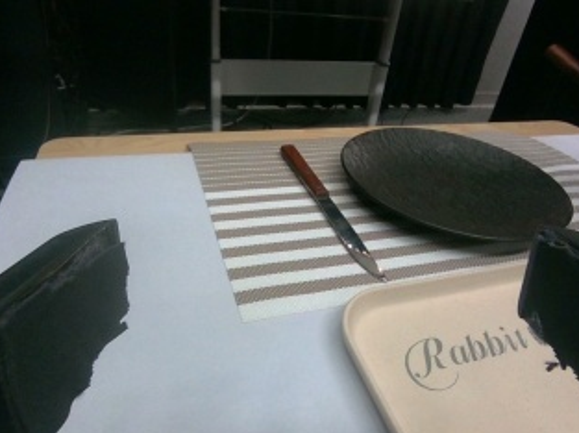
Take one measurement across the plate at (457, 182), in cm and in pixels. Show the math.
Physical size ≈ 20.2 cm
Edge pixels: (342, 155), (571, 213)
Size in pixels = sqrt((571 - 342)^2 + (213 - 155)^2) = 236 px
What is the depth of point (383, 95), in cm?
239.8
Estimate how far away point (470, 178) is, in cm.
40.3
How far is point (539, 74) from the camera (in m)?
1.36
